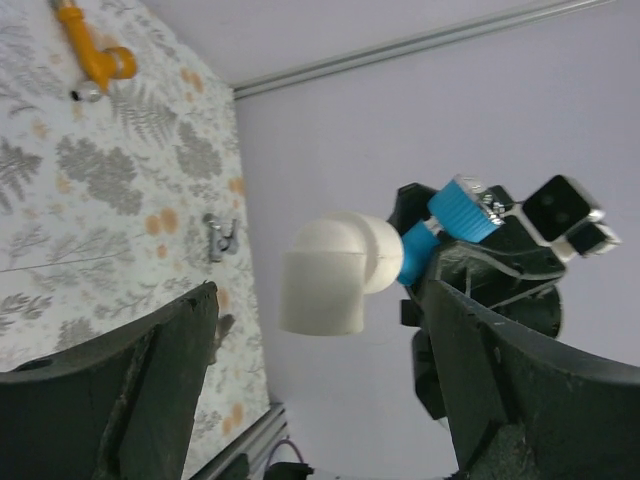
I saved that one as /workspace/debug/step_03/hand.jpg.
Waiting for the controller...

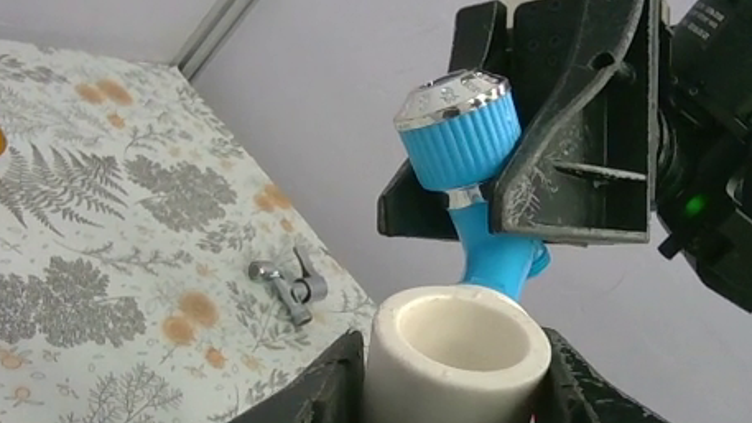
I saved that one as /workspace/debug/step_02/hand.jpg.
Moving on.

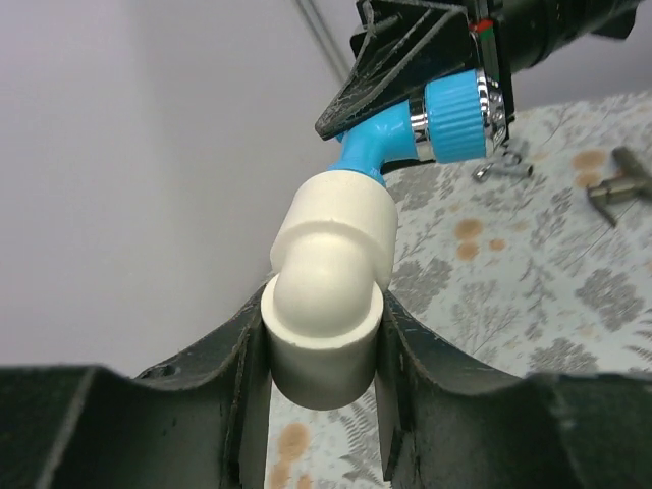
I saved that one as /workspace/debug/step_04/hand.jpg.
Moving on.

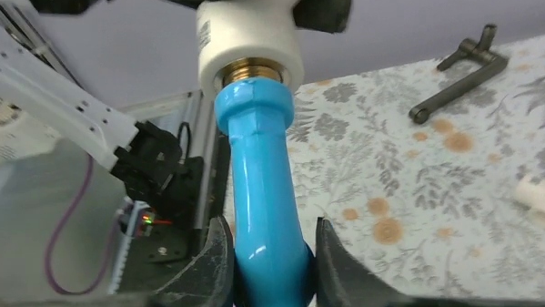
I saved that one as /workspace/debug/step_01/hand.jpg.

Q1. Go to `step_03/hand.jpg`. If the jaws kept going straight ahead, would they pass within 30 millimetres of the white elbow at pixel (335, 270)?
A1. Yep

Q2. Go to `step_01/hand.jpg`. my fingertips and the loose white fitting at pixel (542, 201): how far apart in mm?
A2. 384

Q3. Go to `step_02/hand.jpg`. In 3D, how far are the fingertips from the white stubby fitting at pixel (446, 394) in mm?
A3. 40

